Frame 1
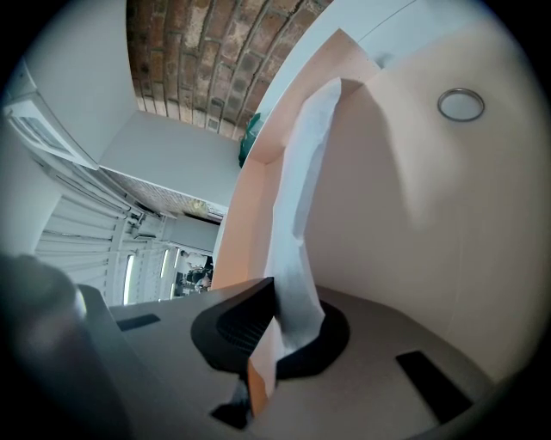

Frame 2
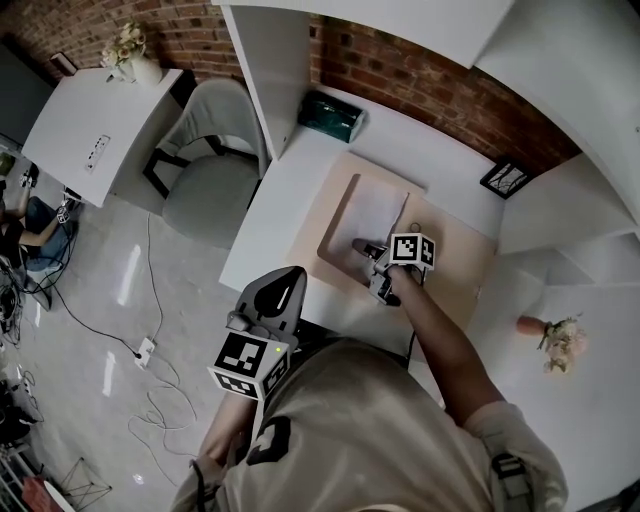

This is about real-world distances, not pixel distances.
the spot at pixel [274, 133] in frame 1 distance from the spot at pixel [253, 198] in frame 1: 0.090 meters
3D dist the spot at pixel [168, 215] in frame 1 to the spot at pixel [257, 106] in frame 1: 3.246 meters
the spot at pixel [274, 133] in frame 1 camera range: 0.143 meters
